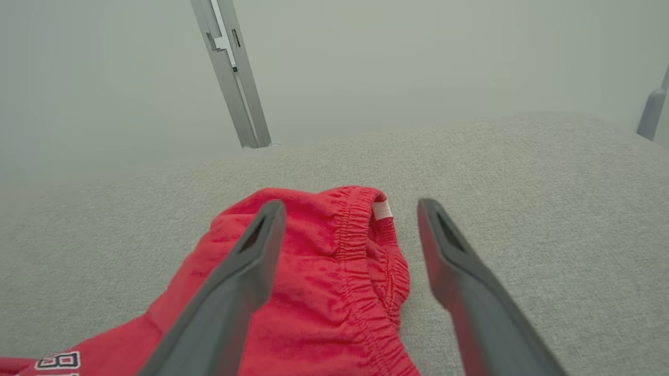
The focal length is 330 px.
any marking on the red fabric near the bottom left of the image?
Yes, there's dark lettering or numbering with a white outline, partly cut off by the frame.
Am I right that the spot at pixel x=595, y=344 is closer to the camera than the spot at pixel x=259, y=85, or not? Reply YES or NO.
YES
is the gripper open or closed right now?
The gripper is open.
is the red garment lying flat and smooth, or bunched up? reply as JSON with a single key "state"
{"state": "bunched up"}
